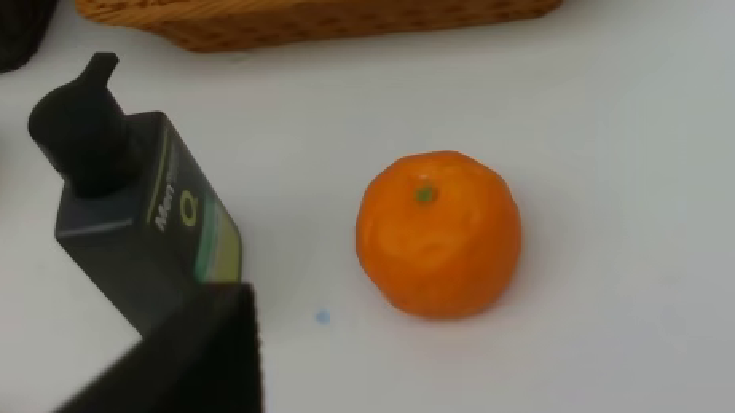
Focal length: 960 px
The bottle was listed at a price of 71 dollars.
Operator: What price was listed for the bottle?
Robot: The listed price of the bottle was 71 dollars.
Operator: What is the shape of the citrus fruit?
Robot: The citrus fruit is round and slightly flattened.
Operator: If I wanted my jaws lined up with the tangerine near (439, 232), how far would I slide sideways (mm)? Use a full sentence.
Robot: The horizontal offset in the image from the tool tip to the tangerine near (439, 232) is 21 millimetres to the left.
Operator: How far ahead of your fingertips is the tangerine near (439, 232), counting only the way the gripper faces (mm)? Use a full sentence.
Robot: The remaining forward travel before the fingers are even with the tangerine near (439, 232) is 239 millimetres.
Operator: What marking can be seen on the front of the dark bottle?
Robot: Light lettering and a yellow-green letter Q
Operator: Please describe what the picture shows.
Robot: The picture shows an orange citrus fruit on a white surface beside a dark pump bottle, with part of a brown basket-like object at the top edge.
